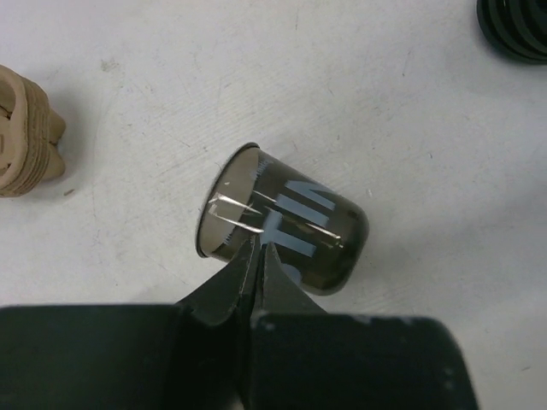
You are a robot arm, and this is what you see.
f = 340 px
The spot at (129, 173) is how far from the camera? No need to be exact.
31 centimeters, roughly.
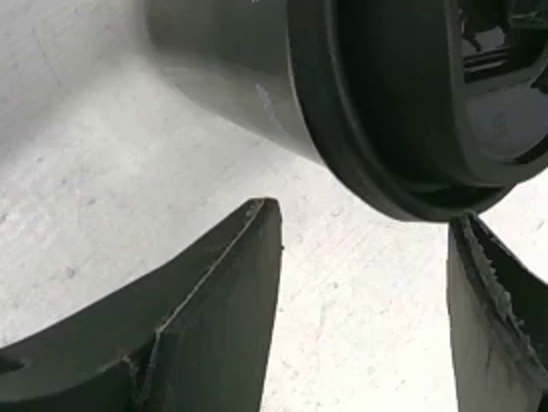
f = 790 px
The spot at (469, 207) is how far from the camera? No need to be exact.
16 centimeters, roughly.
